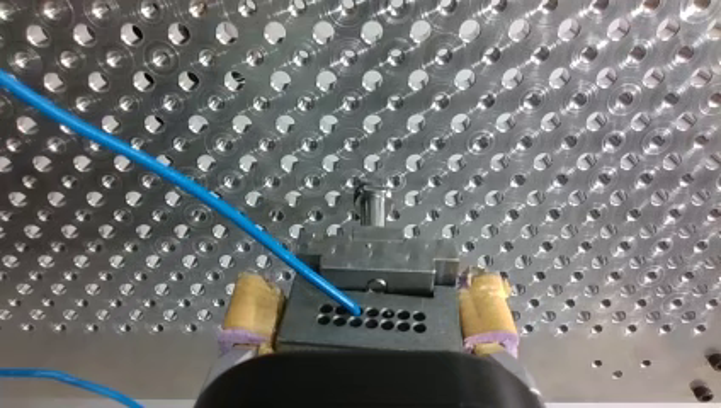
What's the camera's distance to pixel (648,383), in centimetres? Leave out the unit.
33.5
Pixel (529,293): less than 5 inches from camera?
Nope.
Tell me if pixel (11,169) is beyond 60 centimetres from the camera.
Nope.
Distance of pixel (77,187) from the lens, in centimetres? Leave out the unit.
25.9
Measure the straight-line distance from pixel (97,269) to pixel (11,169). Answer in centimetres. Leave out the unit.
6.8
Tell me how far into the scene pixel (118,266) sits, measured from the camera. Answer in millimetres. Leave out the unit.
286
